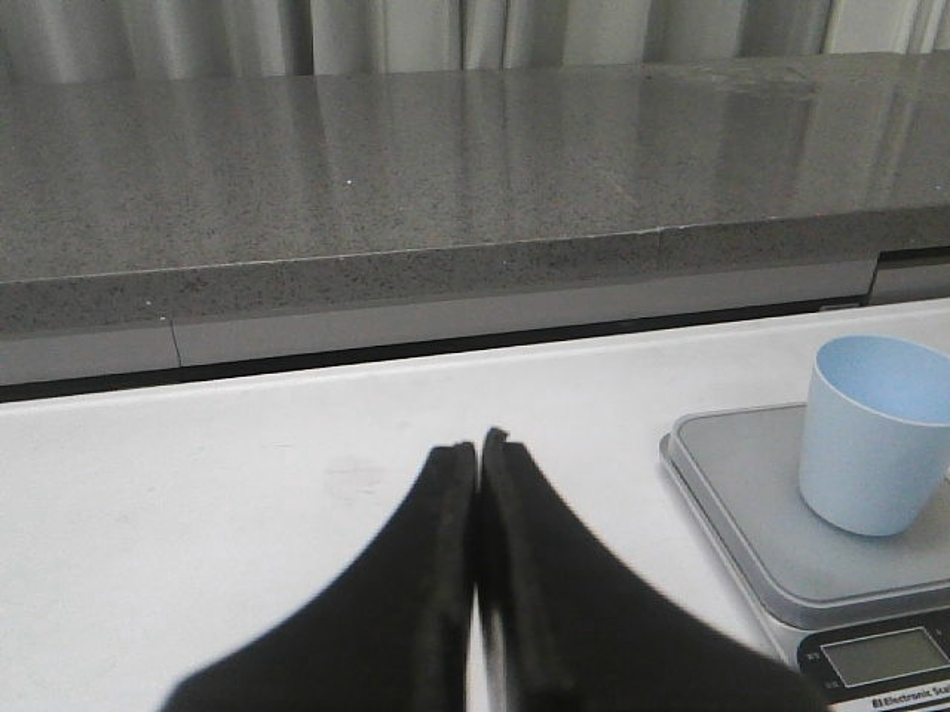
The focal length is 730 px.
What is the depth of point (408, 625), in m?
0.068
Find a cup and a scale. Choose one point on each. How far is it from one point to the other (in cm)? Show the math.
Cup: at (876, 438), depth: about 33.5 cm
Scale: at (852, 607), depth: about 34.7 cm
Offset in the image plane: about 8.2 cm
Depth offset = 34.7 - 33.5 = 1.2 cm
Straight-line distance = sqrt(offset in the image plane^2 + depth offset^2) = sqrt(8.2^2 + 1.2^2) = 8.3 cm
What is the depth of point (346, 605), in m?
0.072
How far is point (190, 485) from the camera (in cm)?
45.9
